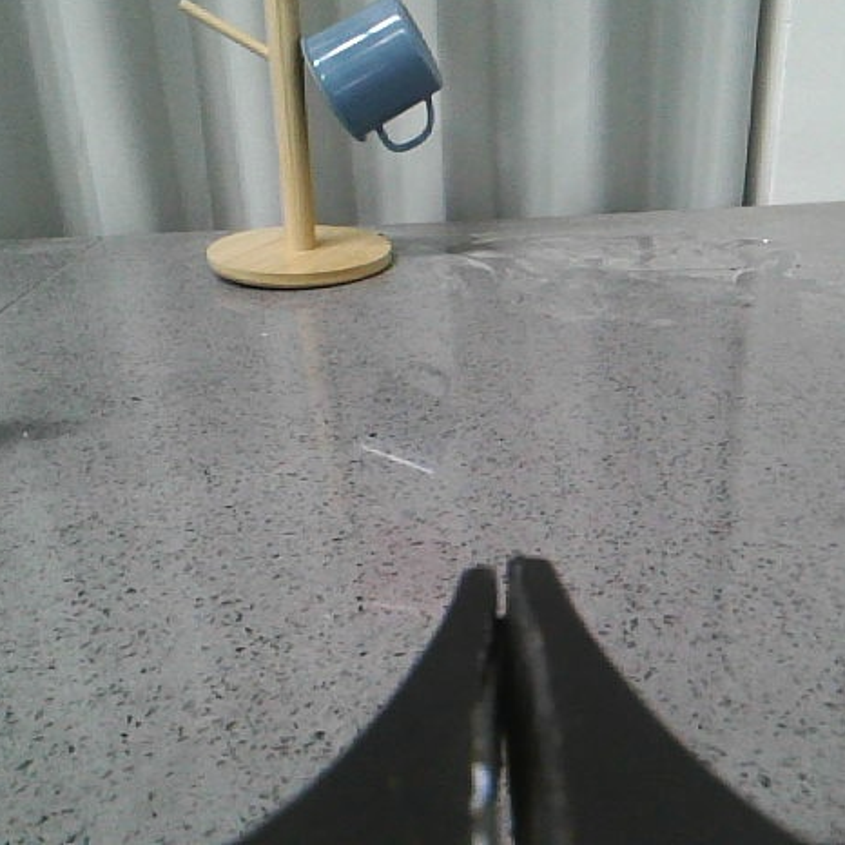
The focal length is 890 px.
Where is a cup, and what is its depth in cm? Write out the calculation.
Location: (372, 64)
Endpoints: (332, 106), (430, 54)
Size in pixels = sqrt((430 - 332)^2 + (106 - 54)^2) = 111 px
True size ≈ 7.0 cm
Distance from the camera = focal length * true size / size in pixels = 890 * 7.0 / 111 = 56.1 cm
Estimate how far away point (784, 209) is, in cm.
78.1
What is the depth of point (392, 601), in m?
0.275
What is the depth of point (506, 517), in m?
0.318
